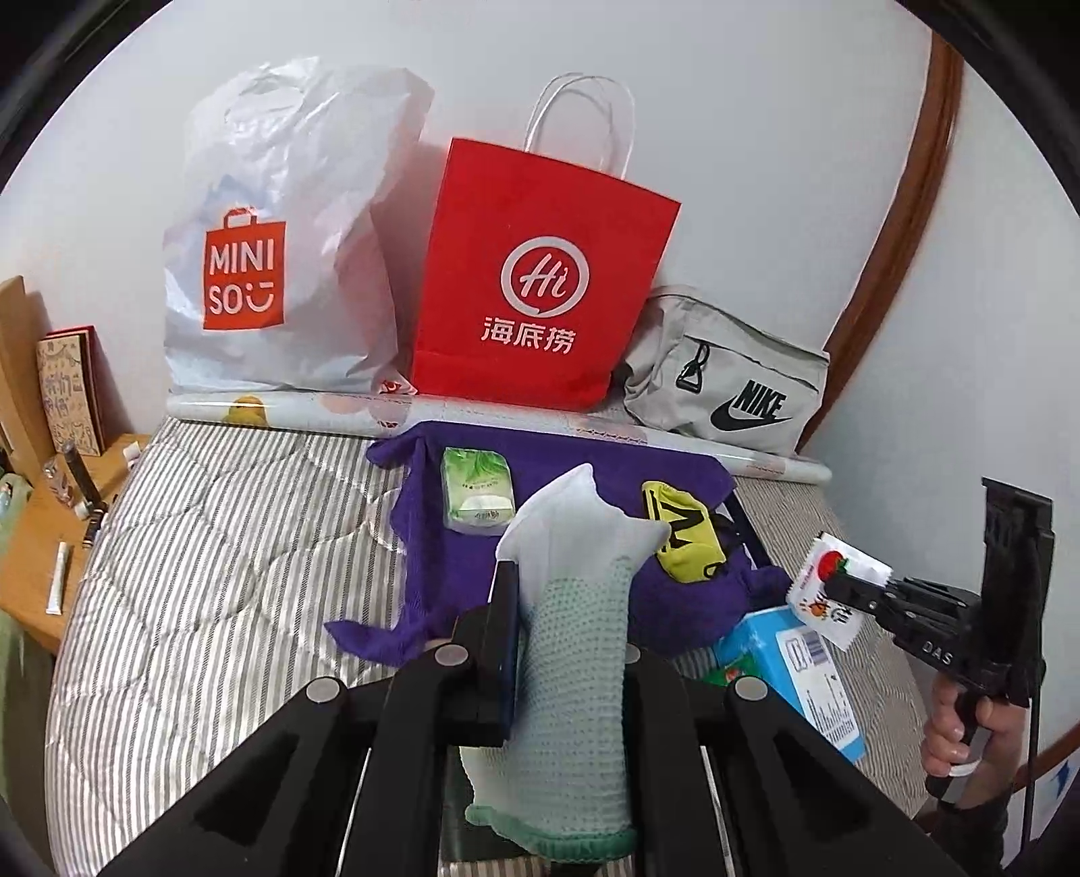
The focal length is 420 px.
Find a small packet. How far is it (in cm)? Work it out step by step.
Position in the image: (478, 491)
Endpoints: (443, 491), (512, 491)
Size in pixels = 512 − 443 = 69 px
True size ≈ 5.7 cm
Distance = focal length × true size ÷ size in pixels = 420 × 5.7 ÷ 69 = 34.7 cm
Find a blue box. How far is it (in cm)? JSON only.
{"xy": [789, 656], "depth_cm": 24.7}
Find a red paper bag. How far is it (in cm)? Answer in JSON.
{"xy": [545, 253], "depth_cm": 35.0}
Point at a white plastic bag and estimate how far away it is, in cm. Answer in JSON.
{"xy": [275, 272], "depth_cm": 25.4}
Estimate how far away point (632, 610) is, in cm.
31.0
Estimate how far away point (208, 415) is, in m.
0.31
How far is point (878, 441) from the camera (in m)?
0.56
